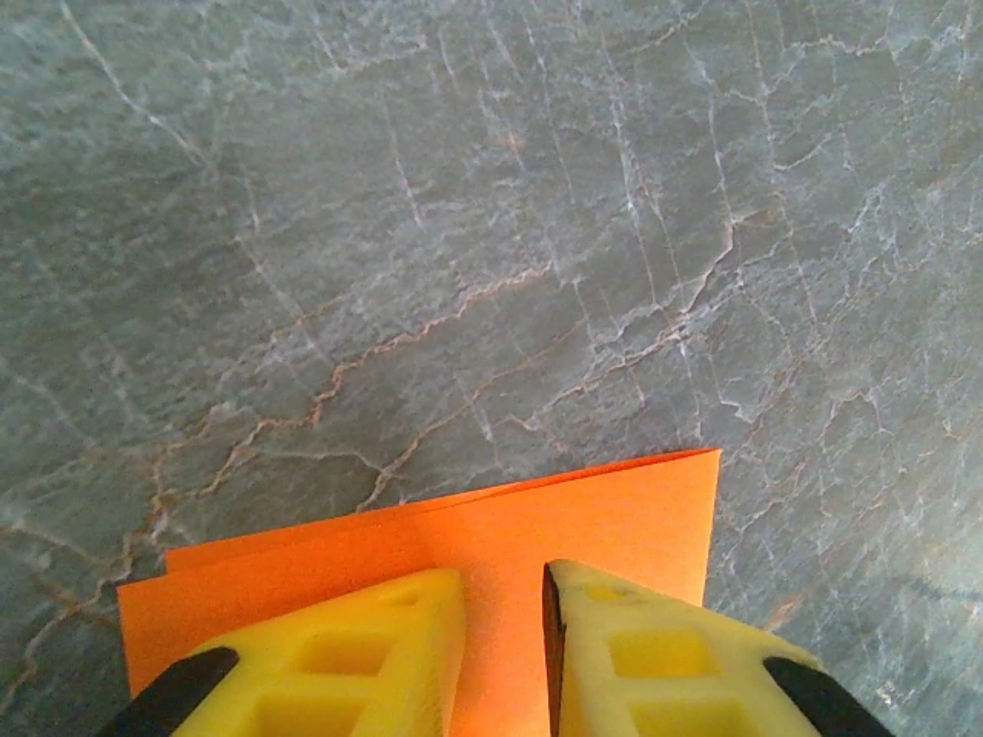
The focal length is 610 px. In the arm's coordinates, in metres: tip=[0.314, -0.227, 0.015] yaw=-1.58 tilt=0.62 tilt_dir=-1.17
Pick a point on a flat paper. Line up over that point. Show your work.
Flat paper: at (615, 507)
Spot straight below the gripper: (483, 586)
Gap right in the picture ≈ 0.027 m
Gap up in the picture ≈ 0.006 m
Picture right, in the arm's axes = (cos(yaw), sin(yaw)) = (cos(-1.58), sin(-1.58)) = (-0.009, -1.000)
Picture up, in the arm's axes = (-sin(yaw), cos(yaw)) = (1.000, -0.009)
Move = gap right × picture right + gap up × picture up = 0.027 × (-0.009, -1.000) + 0.006 × (1.000, -0.009) = (0.006, -0.027) m
Goal = tip + move = (0.314, -0.227) + (0.006, -0.027) = (0.320, -0.254) m
Length of the move = √(0.006² + (-0.027)²) = 0.028 m
Lined up before the move (within 0.02 m)? 0.028 ≥ 0.02, so no
